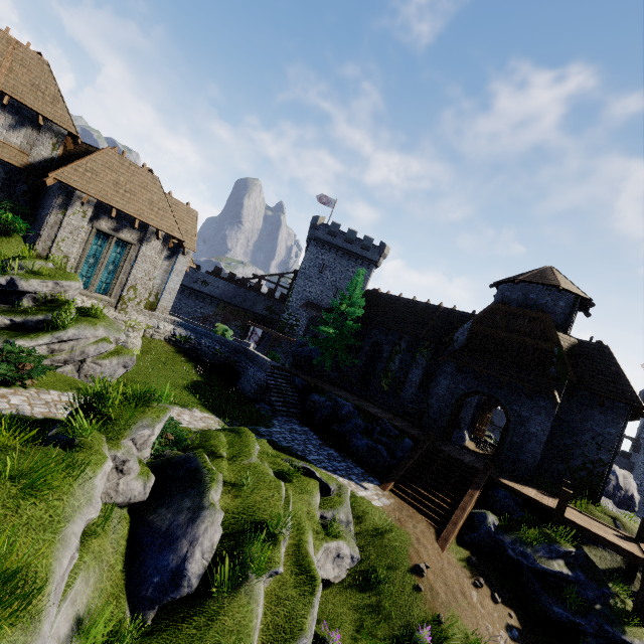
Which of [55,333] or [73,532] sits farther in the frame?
[55,333]

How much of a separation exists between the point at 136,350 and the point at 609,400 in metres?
28.0

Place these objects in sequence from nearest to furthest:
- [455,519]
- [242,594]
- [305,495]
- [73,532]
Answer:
[73,532] → [242,594] → [305,495] → [455,519]

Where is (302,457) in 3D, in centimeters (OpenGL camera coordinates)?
(-88, -610, -1451)

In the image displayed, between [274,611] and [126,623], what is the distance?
2.89 meters

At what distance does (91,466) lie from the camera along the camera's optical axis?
19.2 feet

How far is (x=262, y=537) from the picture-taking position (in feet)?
24.2

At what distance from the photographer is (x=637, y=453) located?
137 feet

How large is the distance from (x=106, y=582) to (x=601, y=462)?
22.5m

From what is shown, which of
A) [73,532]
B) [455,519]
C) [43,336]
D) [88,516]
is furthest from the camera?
[455,519]

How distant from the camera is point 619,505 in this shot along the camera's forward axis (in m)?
21.7

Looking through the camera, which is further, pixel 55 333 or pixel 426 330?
pixel 426 330

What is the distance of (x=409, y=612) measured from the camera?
9617mm

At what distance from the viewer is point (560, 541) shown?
12.7 metres

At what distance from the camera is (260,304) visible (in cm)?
4634

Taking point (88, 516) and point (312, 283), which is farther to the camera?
point (312, 283)

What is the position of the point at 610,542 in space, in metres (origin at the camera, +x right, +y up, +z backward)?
(11.32, -8.67, -12.64)

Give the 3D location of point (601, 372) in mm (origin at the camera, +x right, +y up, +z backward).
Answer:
(16138, -2937, -18609)

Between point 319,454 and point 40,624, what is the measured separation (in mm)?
12655

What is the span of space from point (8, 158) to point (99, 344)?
1216 cm

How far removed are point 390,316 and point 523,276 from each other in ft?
32.4

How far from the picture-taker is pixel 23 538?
412 cm

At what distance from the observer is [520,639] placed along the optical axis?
10.5 meters
